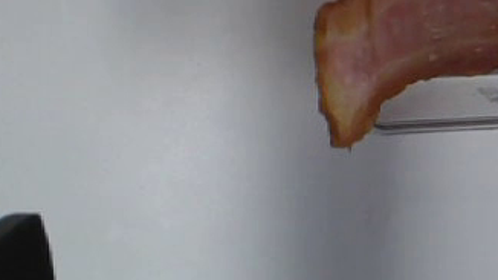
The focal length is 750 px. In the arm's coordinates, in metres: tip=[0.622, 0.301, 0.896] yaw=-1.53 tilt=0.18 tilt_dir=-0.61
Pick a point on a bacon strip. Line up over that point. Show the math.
Bacon strip: at (423, 28)
Where the gripper would land: (296, 53)
Error right in the image ≈ 0.046 m
Error up in the image ≈ 0.011 m
Image right, in the arm's axes = (cos(yaw), sin(yaw)) = (cos(-1.53), sin(-1.53)) = (0.041, -0.999)
Image up, in the arm's axes = (-sin(yaw), cos(yaw)) = (0.999, 0.041)
Move = error right * image right + error up * image up = 0.046 * (0.041, -0.999) + 0.011 * (0.999, 0.041) = (0.013, -0.046) m
Target = tip + move = (0.622, 0.301) + (0.013, -0.046) = (0.635, 0.255) m
Distance to move = sqrt(0.013^2 + (-0.046)^2) = 0.048 m
Lined up to begin with (within 0.02 m)? 0.048 >= 0.02, so no
